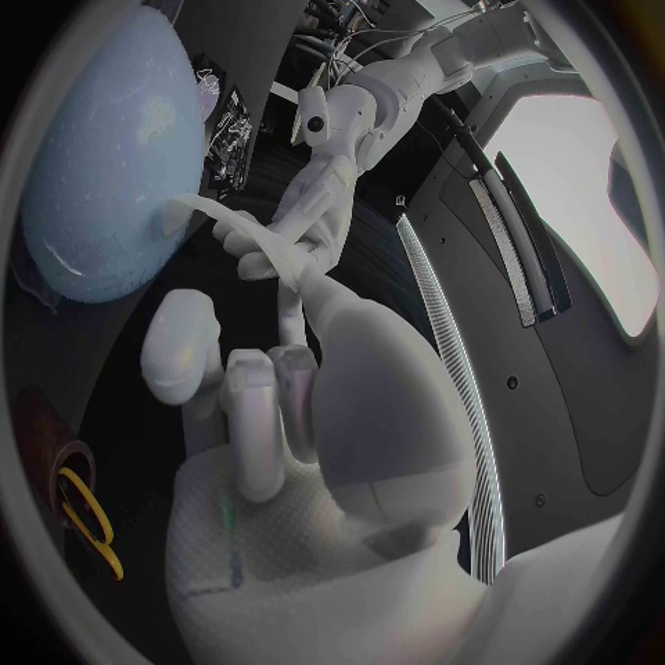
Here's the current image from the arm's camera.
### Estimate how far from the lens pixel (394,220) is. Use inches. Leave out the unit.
114.5

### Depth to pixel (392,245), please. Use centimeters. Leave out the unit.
219.1

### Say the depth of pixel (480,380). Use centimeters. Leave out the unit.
119.7

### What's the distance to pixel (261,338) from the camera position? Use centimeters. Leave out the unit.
69.6

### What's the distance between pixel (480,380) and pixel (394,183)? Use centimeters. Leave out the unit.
255.4

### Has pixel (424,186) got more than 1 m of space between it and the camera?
Yes.

